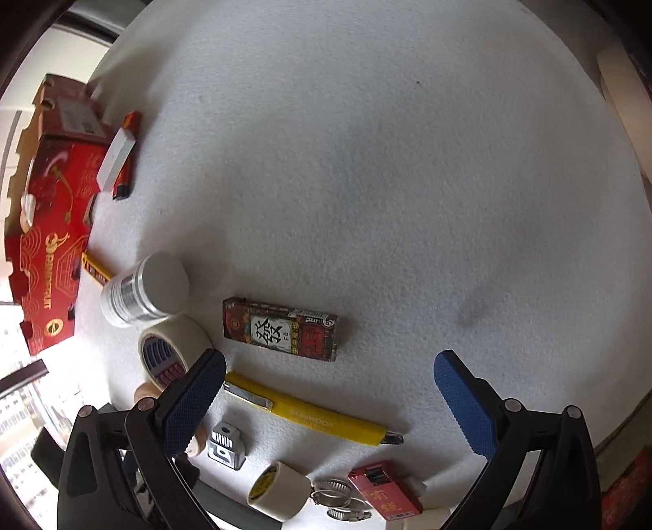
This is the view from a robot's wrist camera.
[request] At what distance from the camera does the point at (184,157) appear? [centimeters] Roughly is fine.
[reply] 13 centimeters
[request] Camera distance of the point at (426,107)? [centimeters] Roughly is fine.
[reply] 10 centimeters
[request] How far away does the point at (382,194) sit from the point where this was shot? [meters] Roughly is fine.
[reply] 0.12 meters
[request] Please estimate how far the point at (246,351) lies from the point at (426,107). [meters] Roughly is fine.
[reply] 0.18 meters
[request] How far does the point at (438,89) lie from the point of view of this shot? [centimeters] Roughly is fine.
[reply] 10 centimeters
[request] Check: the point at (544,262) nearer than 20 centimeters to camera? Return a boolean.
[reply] true
